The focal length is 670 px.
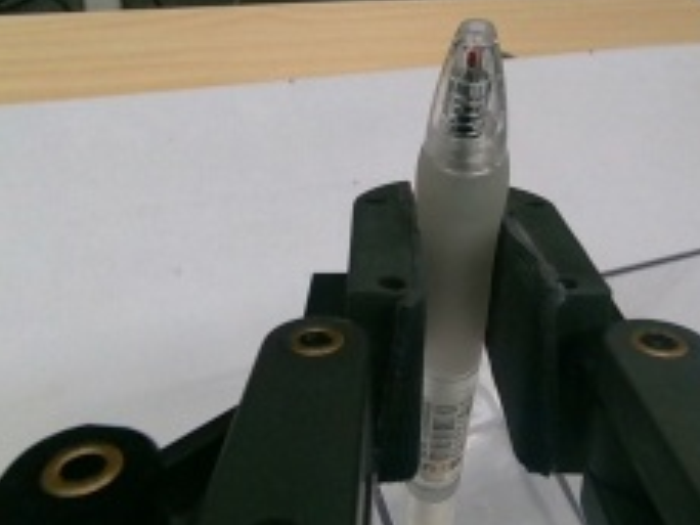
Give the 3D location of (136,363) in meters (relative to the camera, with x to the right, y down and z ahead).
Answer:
(-0.078, 0.037, 0.253)

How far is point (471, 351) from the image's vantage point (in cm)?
10.6

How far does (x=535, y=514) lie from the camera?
24.0cm

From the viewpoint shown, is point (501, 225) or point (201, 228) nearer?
point (501, 225)

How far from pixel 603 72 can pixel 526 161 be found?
0.109 metres

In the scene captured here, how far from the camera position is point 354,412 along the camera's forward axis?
6.3 centimetres

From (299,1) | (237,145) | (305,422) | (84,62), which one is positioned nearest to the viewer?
(305,422)

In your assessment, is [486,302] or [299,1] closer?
[486,302]

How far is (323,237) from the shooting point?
0.299m

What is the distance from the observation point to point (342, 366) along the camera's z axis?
0.070 metres

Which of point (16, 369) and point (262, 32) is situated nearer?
point (16, 369)

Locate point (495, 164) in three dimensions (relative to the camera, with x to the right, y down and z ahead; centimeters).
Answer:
(2.0, -1.3, 8.9)

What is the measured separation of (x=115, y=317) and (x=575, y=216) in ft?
0.717

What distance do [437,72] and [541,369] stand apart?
12.79 inches

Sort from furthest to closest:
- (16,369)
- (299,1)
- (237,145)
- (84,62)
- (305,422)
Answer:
(299,1), (84,62), (237,145), (16,369), (305,422)

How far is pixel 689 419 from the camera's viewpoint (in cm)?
6.0

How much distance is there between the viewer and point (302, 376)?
68mm

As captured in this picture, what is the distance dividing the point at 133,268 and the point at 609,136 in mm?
265

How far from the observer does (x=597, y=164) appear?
356 millimetres

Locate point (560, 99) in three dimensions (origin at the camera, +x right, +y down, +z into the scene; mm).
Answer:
(125, -96, 382)

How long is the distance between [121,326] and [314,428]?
21.6 centimetres

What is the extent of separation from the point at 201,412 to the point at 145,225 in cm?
8.9

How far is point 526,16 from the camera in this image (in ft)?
1.538
